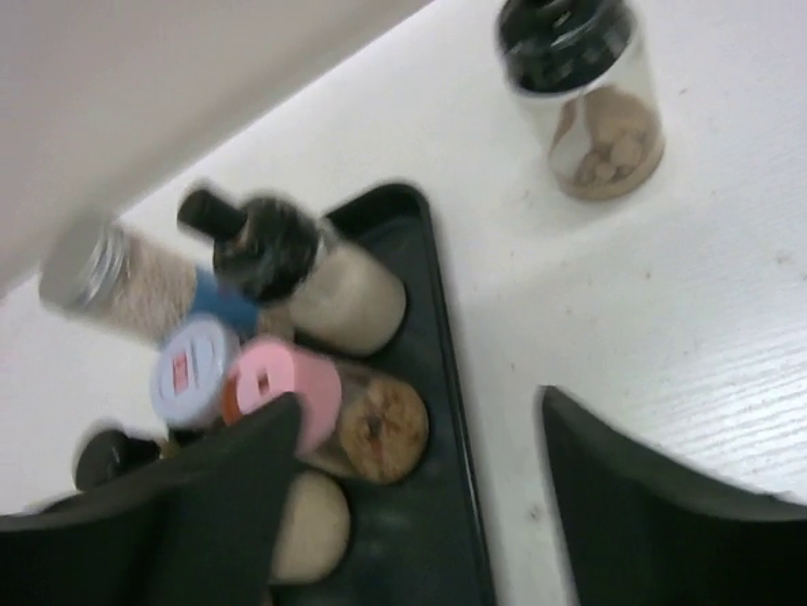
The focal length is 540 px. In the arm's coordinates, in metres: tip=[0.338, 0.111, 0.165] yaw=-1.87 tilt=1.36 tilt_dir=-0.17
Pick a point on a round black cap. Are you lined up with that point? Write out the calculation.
Round black cap: at (204, 211)
Spot straight below the gripper: (582, 481)
Error right in the image ≈ -0.120 m
Error up in the image ≈ 0.115 m
Image right, in the arm's axes = (cos(yaw), sin(yaw)) = (cos(-1.87), sin(-1.87)) = (-0.295, -0.956)
Image up, in the arm's axes = (-sin(yaw), cos(yaw)) = (0.956, -0.295)
Move = error right × image right + error up × image up = -0.120 × (-0.295, -0.956) + 0.115 × (0.956, -0.295) = (0.145, 0.081) m
New position = tip + move = (0.338, 0.111) + (0.145, 0.081) = (0.483, 0.192) m
Length of the move = √(0.145² + 0.081²) = 0.166 m
Lined up (within 0.02 m)? 0.166 ≥ 0.02, so no
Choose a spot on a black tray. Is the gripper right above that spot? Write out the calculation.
Black tray: at (410, 588)
Spot straight below the gripper: (582, 481)
Error right in the image ≈ -0.101 m
Error up in the image ≈ -0.047 m
Image right, in the arm's axes = (cos(yaw), sin(yaw)) = (cos(-1.87), sin(-1.87)) = (-0.295, -0.956)
Image up, in the arm's axes = (-sin(yaw), cos(yaw)) = (0.956, -0.295)
Move = error right × image right + error up × image up = -0.101 × (-0.295, -0.956) + (-0.047) × (0.956, -0.295) = (-0.015, 0.110) m
New position = tip + move = (0.338, 0.111) + (-0.015, 0.110) = (0.323, 0.221) m
Length of the move = √((-0.015)² + 0.110²) = 0.111 m
Lined up (within 0.02 m)? 0.111 ≥ 0.02, so no
